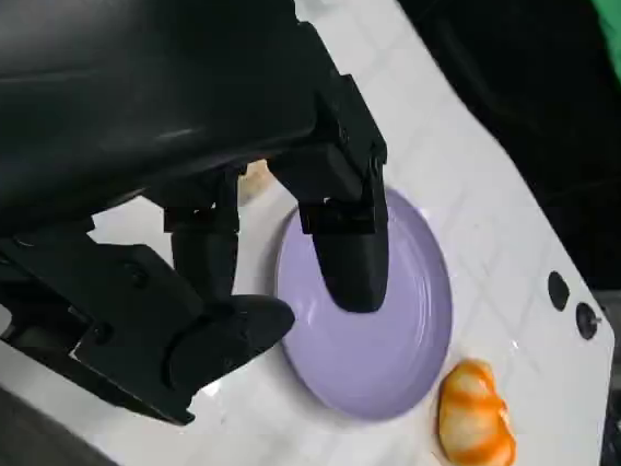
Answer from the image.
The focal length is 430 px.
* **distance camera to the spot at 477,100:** 0.824m.
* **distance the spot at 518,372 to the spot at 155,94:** 0.542m.
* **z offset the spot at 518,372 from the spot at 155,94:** 0.432m.
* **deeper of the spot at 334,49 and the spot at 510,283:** The spot at 510,283.
